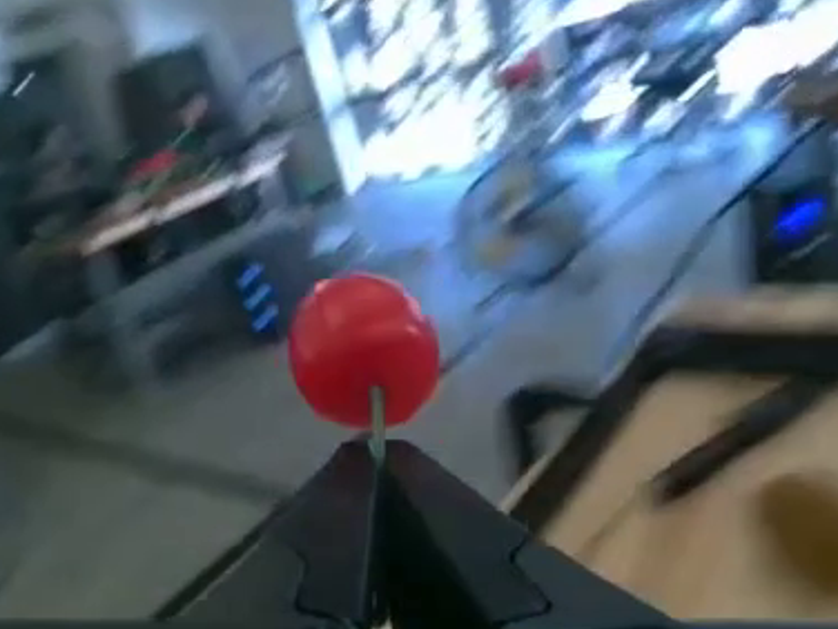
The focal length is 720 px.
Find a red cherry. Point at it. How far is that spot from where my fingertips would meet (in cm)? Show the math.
Where the fingertips would meet: at (385, 475), depth ≈ 11.0 cm
Red cherry: at (362, 331), depth ≈ 11.1 cm
Ahead = object depth - fingertip depth = 11.1 - 11.0 = 0.1 cm
Right of the fingertips ≈ -0.3 cm
Down from the fingertips ≈ -2.2 cm
Total distance = √(ahead² + right² + down²) = √(0.1² + (-0.3)² + (-2.2)²) = 2.2 cm
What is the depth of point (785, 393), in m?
0.576
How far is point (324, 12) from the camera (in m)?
4.382
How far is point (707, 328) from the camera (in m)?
0.695
